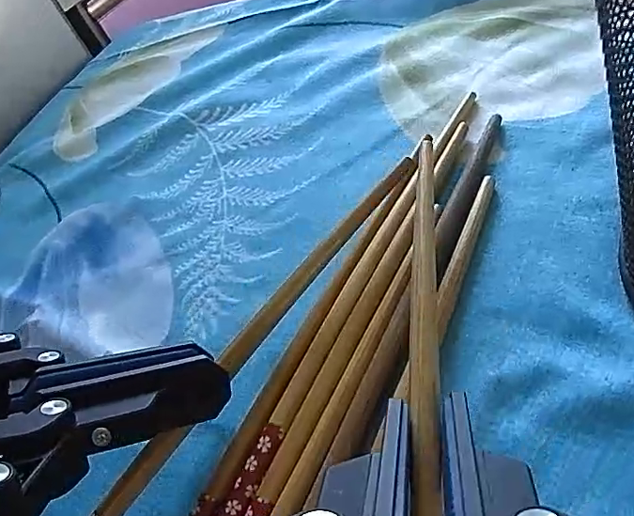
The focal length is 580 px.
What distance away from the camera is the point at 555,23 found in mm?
230

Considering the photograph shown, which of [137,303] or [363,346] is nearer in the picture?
[363,346]

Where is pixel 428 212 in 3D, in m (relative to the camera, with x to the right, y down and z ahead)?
(0.033, -0.014, 0.170)

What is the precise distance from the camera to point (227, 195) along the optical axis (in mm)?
249

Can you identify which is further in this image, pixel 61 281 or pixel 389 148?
pixel 61 281

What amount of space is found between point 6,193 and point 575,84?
396 mm

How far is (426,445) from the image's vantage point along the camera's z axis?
0.117 meters

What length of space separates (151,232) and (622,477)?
21.7 cm

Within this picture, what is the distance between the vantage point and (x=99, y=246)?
0.902 ft

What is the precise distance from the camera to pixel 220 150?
27.8 cm

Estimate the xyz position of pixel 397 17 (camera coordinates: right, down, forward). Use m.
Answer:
(0.040, -0.131, 0.292)

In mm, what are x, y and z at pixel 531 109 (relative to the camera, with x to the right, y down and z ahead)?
(78, -56, 200)

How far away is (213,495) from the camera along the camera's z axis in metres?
0.149

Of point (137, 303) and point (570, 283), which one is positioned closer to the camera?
point (570, 283)

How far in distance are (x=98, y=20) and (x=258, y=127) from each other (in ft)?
1.654

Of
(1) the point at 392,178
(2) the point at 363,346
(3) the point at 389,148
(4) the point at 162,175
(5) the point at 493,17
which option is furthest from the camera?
(4) the point at 162,175

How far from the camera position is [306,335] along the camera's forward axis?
0.563 ft

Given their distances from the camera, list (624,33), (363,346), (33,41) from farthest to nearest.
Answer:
1. (33,41)
2. (363,346)
3. (624,33)

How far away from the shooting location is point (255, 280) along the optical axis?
0.206 m

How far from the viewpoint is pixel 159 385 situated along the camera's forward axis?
0.146 meters

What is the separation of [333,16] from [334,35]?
23 mm

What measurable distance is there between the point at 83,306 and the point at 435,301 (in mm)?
169

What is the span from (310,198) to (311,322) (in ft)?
0.210
